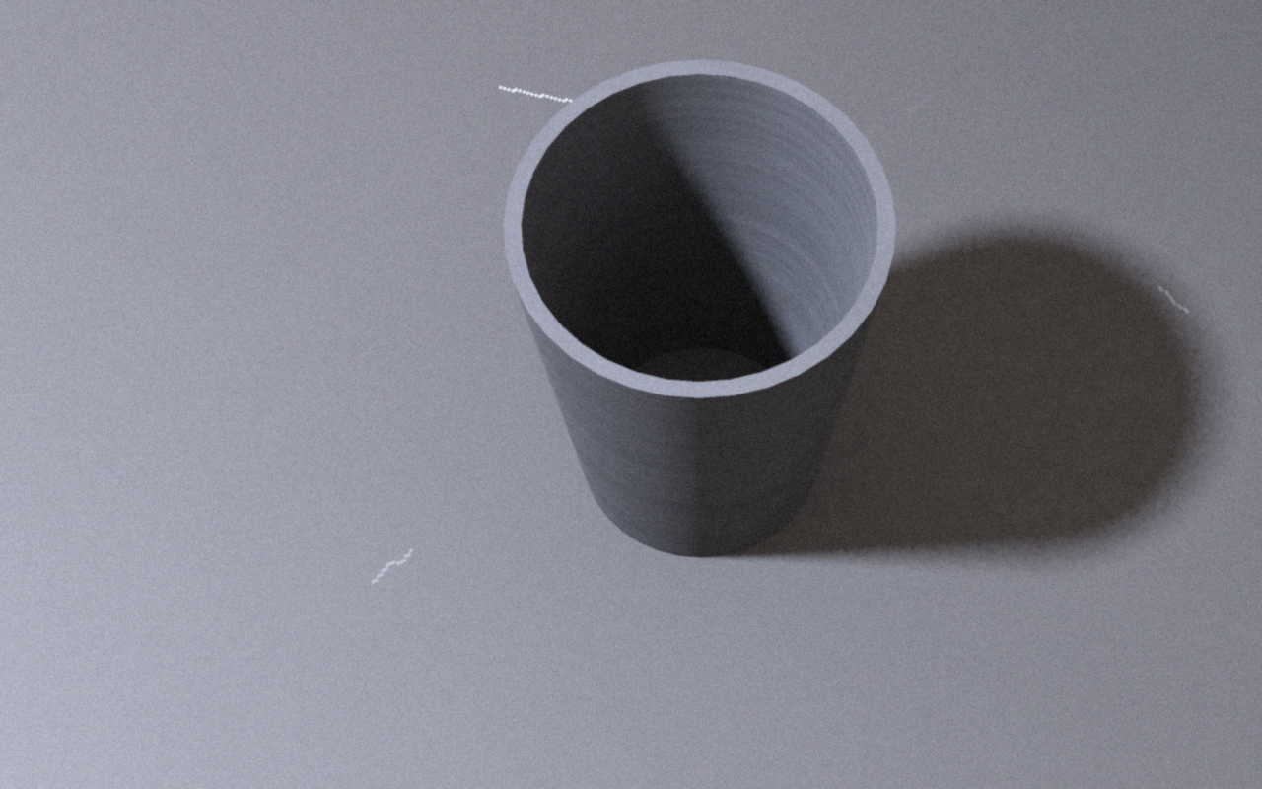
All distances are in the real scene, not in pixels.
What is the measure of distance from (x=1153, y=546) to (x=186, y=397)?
0.628ft

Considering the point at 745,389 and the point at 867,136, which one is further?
the point at 867,136

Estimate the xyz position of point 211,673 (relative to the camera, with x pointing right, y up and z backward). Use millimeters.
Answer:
(-79, -53, -561)

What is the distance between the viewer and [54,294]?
60.0cm

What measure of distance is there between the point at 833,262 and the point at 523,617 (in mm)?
92

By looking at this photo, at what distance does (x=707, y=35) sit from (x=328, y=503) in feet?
0.43

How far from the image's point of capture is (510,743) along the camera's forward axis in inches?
21.76

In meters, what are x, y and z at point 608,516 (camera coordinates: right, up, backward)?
(-0.004, -0.023, -0.572)

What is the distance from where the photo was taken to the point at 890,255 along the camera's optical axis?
499 mm

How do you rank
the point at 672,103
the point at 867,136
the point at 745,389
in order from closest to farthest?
the point at 745,389
the point at 672,103
the point at 867,136

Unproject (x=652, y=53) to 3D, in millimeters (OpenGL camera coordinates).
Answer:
(4, 72, -623)

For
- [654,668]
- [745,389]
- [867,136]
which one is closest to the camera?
[745,389]

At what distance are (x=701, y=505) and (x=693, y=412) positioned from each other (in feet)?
0.16

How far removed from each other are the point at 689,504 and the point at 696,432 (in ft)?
0.13

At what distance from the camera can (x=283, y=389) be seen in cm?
58.8

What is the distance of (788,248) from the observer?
0.55 metres

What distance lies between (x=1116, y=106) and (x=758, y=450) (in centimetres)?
14.3

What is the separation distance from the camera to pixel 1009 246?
599 mm

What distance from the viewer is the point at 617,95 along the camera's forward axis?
517 mm

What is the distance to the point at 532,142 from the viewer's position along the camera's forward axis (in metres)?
0.51

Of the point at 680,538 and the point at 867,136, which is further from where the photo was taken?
the point at 867,136

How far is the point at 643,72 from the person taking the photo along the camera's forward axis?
1.698 feet

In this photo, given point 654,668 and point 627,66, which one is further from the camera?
point 627,66
